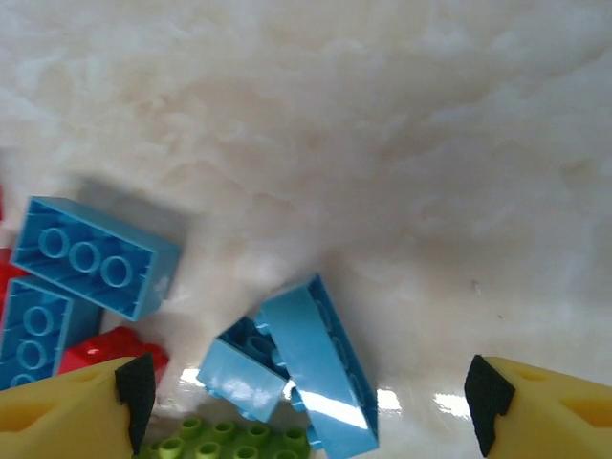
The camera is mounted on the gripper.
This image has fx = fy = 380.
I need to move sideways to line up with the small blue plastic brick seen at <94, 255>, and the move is 9.4 cm to the left.
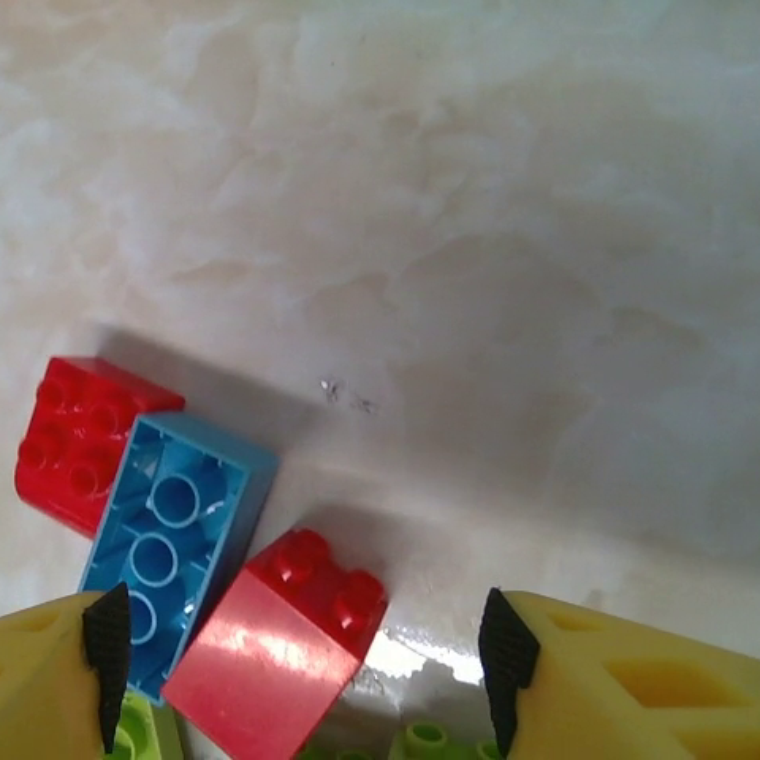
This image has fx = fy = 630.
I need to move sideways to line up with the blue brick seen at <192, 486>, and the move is 2.5 cm to the left.
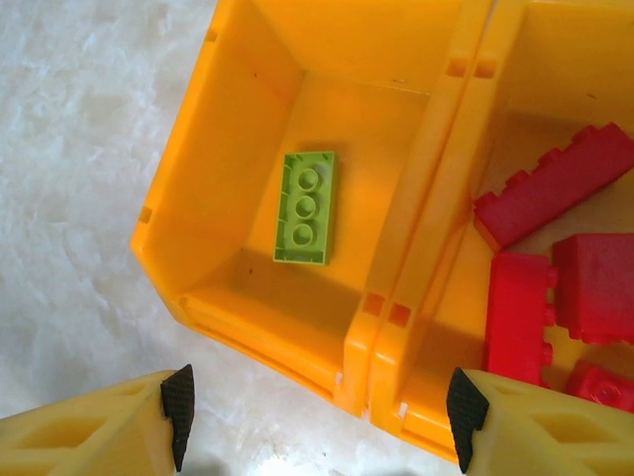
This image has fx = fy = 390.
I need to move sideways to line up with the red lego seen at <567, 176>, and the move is 10.3 cm to the right.
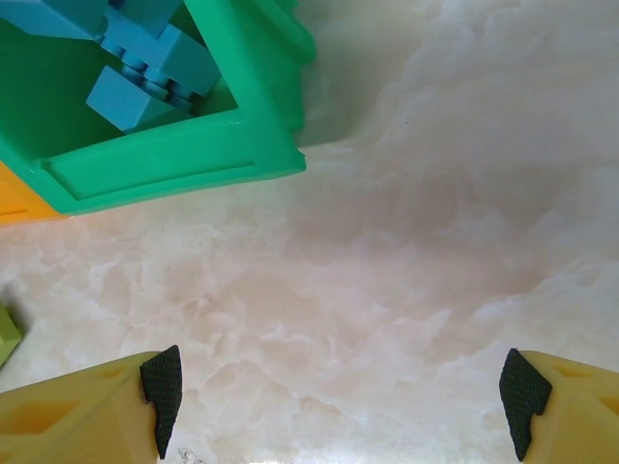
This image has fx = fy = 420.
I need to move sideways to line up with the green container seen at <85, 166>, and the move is 10.0 cm to the left.
